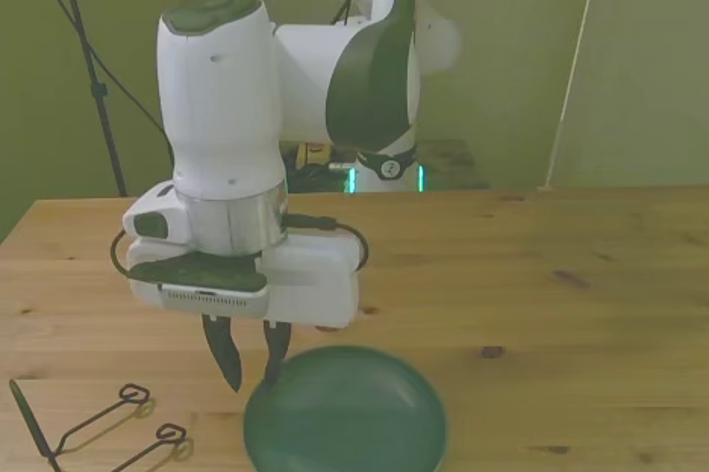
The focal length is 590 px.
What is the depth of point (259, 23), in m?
0.382
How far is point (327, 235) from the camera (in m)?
0.453
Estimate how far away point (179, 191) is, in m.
0.429
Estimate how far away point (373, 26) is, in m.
0.436
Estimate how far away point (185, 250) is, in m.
0.470
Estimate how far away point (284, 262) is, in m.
0.458
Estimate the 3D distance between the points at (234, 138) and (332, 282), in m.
0.136
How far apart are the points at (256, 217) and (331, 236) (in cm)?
6.2
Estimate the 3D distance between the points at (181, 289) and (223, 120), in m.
0.172
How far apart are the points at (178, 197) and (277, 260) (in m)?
0.090
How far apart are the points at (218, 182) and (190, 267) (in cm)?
10.5
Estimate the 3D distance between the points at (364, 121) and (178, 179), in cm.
14.3
